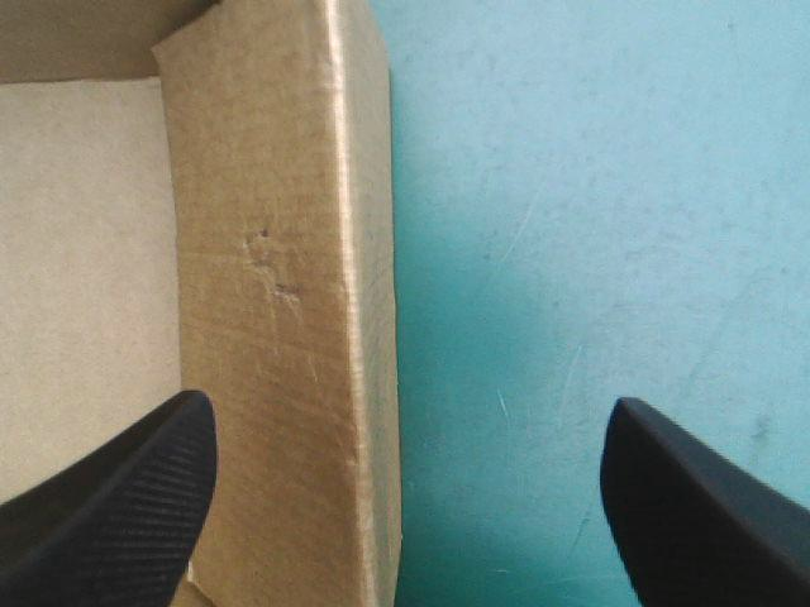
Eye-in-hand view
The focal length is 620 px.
how far forward must the claw go to be level with the box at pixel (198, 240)
Tell me briefly.

7.7 cm forward.

Could you tell me the side and height adjustment to line the gripper up with the box? Answer in a sentence.

Adjust 6.3 cm to the left and 1.6 cm up.

